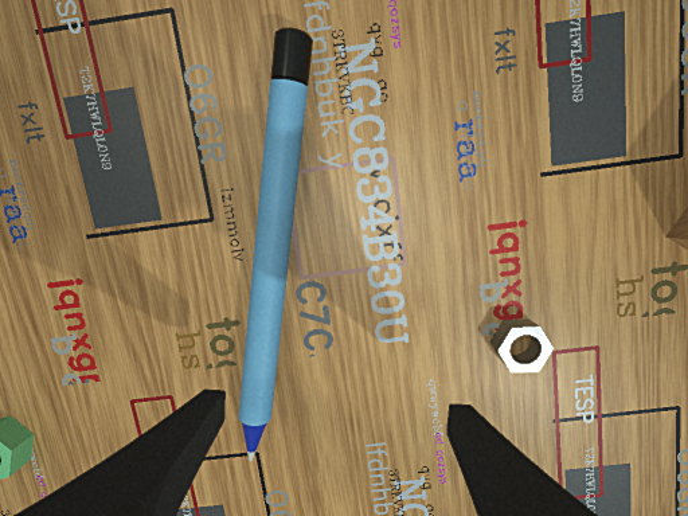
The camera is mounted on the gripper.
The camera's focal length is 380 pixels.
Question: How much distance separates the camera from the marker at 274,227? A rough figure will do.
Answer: around 12 cm

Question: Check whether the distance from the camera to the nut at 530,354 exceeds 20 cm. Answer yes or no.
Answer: no

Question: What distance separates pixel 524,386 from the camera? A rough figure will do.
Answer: around 14 cm

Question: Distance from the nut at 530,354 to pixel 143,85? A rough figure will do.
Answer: around 16 cm

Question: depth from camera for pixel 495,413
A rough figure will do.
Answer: around 14 cm

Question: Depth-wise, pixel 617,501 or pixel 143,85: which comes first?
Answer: pixel 143,85

